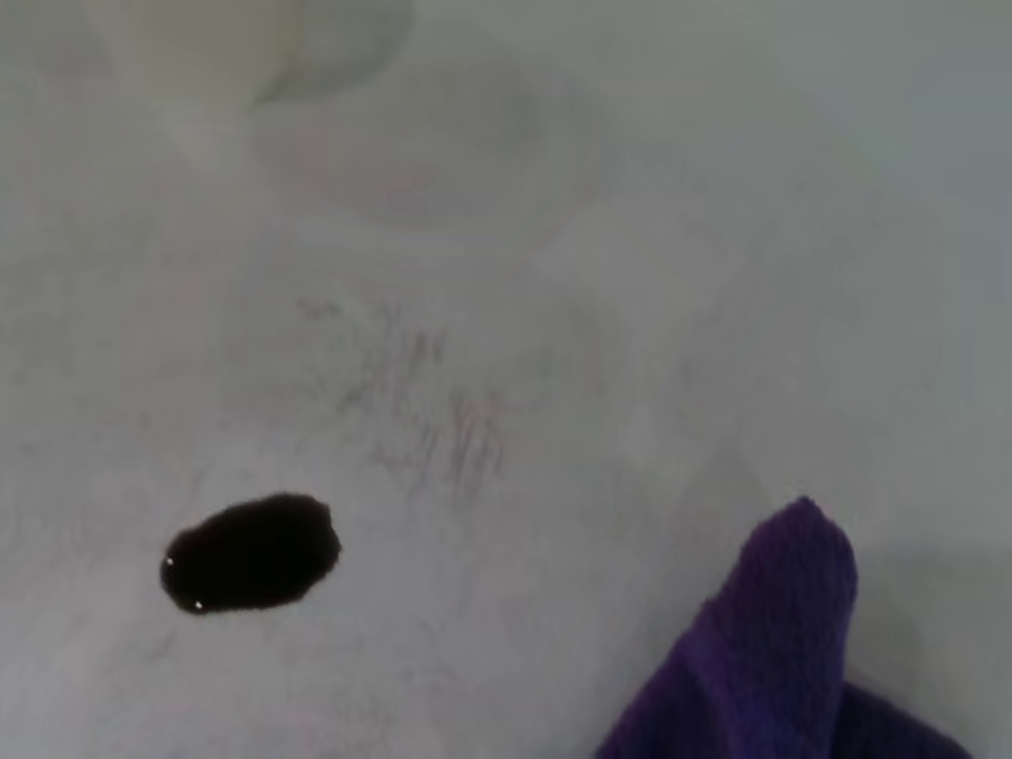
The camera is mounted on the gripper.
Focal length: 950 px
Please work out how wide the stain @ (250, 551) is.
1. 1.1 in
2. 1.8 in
1
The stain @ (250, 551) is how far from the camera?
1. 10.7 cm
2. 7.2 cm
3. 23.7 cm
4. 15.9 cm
3
